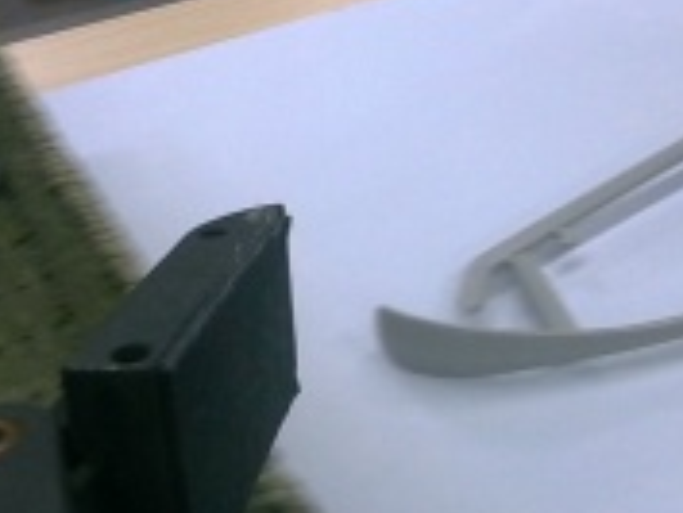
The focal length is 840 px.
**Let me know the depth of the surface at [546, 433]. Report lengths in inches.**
It's 11.4 inches away.

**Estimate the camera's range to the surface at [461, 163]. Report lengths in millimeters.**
That's 402 millimeters.

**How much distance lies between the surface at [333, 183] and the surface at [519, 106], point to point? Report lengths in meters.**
0.117 meters or so.

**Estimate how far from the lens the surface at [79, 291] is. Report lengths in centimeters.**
Approximately 27.6 centimeters.

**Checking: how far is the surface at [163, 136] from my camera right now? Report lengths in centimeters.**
Close to 42.5 centimeters.

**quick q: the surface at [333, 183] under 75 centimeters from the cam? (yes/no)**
yes

